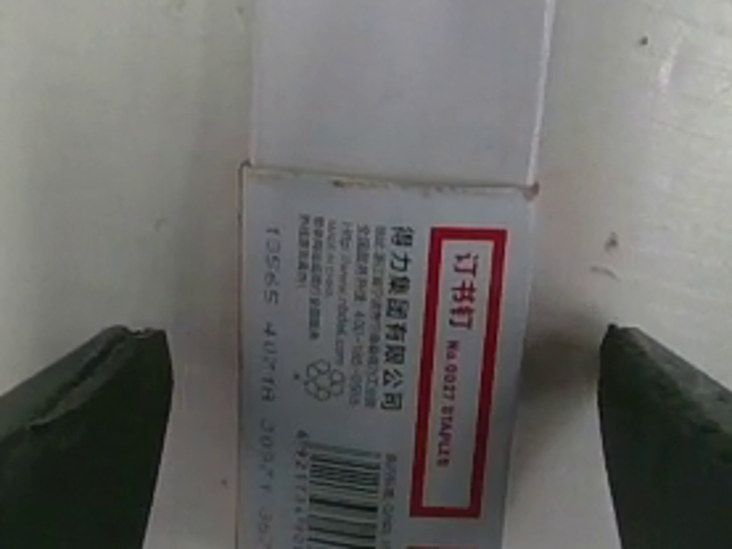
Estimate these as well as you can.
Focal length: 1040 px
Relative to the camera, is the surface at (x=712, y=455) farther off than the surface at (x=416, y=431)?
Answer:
no
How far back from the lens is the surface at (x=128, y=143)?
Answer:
14.8 centimetres
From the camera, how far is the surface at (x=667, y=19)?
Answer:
13.6 centimetres
